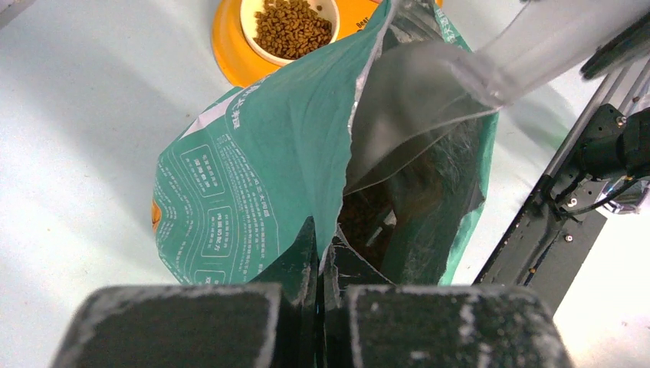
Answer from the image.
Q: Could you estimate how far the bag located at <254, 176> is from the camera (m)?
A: 0.164 m
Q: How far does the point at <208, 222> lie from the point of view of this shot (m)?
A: 0.201 m
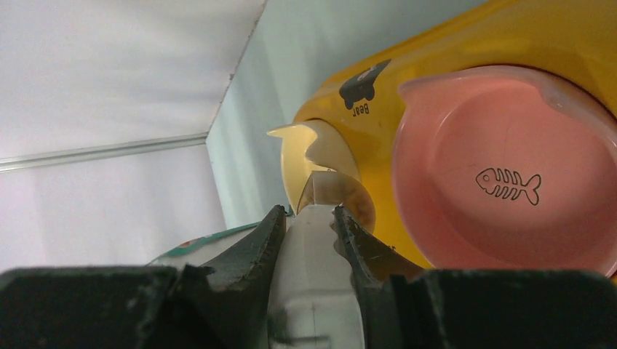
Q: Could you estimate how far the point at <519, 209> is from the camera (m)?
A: 0.178 m
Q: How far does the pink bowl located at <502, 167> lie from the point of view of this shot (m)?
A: 0.183 m
